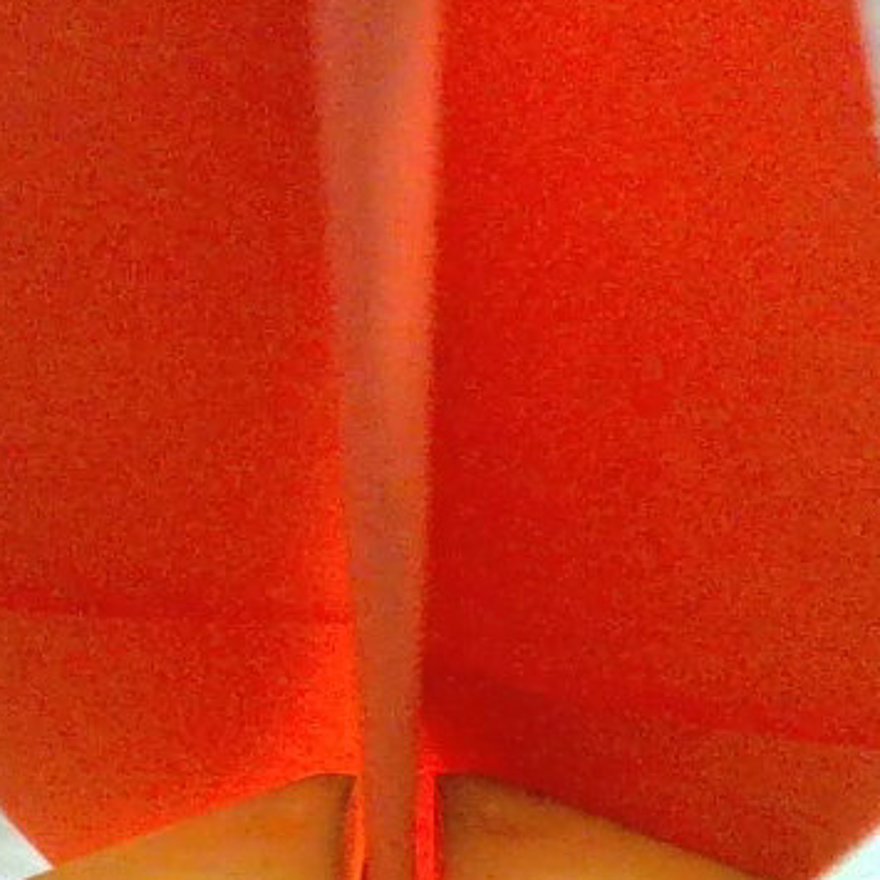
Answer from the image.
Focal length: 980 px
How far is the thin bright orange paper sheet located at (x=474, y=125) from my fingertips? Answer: 5.9 cm.
